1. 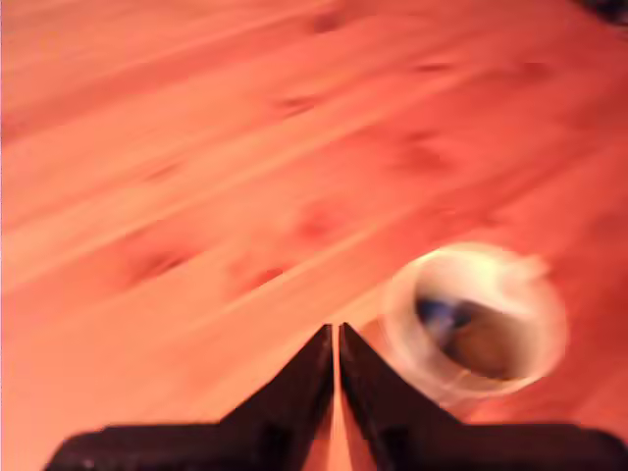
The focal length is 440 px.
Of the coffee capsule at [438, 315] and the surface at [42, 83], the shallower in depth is the coffee capsule at [438, 315].
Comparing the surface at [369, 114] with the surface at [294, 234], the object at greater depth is the surface at [369, 114].
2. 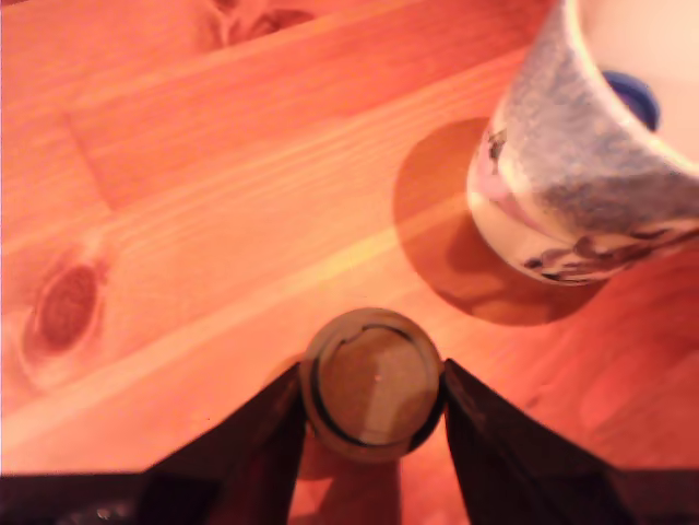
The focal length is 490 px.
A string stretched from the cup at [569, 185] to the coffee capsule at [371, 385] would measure 7 centimeters.
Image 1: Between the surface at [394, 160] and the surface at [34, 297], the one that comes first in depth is the surface at [34, 297].
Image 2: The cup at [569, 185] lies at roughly 13 centimeters from the camera.
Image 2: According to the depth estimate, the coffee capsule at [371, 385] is 12 centimeters from the camera.
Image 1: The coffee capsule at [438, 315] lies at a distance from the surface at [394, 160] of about 17 centimeters.
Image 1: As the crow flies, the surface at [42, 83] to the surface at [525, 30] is 53 centimeters.
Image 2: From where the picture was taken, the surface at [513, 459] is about 8 centimeters away.
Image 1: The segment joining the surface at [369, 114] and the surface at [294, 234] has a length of 16 centimeters.
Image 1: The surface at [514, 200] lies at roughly 38 centimeters from the camera.
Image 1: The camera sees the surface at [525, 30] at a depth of 53 centimeters.
